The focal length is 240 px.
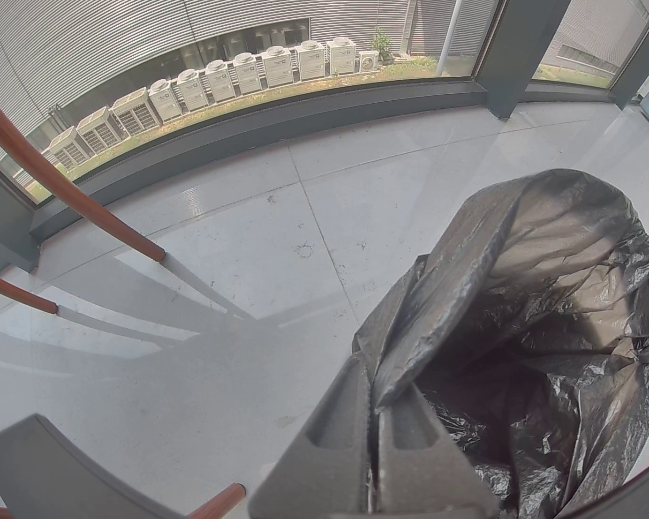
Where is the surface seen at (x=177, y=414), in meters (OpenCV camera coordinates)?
(-0.244, 0.253, 0.340)

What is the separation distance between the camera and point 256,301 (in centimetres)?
40.4

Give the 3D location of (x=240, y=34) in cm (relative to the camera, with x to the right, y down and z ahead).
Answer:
(-19.4, -44.8, 37.0)

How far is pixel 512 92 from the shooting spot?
46.5 cm

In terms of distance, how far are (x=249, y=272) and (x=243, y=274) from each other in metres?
0.011

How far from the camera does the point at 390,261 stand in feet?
1.357

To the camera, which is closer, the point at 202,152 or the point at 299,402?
the point at 299,402

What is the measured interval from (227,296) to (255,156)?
31.4 centimetres

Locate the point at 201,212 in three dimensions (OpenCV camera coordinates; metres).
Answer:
(-0.254, -0.091, 0.475)

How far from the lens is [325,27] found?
39.4cm

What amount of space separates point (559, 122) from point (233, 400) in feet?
4.091

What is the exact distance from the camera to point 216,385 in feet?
1.174

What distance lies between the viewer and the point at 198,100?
0.465 m

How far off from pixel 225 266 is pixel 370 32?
604 millimetres

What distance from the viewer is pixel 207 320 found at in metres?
0.396

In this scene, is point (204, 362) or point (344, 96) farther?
point (344, 96)

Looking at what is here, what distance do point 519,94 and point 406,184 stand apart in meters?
0.507

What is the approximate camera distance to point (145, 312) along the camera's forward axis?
405 mm

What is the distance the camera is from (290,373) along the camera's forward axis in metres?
0.360

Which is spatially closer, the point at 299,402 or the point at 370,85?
the point at 299,402

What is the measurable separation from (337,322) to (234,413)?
21.5cm
